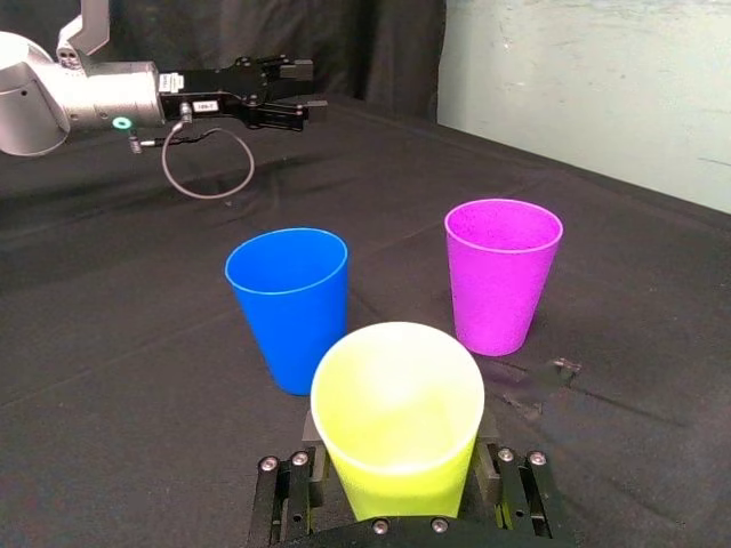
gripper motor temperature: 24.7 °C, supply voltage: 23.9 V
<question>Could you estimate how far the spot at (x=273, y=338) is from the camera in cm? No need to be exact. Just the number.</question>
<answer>23</answer>
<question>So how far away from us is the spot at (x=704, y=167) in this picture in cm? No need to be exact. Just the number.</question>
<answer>64</answer>
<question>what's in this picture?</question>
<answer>a gripper is holding a yellow-green cup, with a blue cup and a purple cup standing on a dark cloth and another robot arm in the background.</answer>
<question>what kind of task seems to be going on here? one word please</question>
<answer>stacking</answer>
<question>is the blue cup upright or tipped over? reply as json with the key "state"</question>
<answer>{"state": "upright"}</answer>
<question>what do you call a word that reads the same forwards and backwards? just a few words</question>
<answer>a palindrome</answer>
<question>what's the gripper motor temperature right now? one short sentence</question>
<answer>the gripper motor is at 24.7 °C.</answer>
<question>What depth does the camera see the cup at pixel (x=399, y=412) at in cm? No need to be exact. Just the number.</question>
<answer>19</answer>
